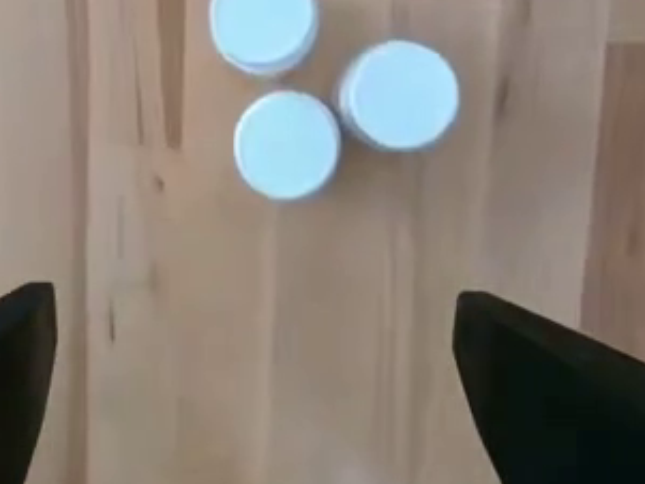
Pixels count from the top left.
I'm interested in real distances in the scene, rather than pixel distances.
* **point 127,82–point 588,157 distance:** 21 centimetres
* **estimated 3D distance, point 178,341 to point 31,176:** 11 centimetres
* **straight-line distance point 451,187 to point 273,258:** 9 centimetres
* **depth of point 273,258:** 32 centimetres
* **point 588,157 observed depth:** 32 centimetres
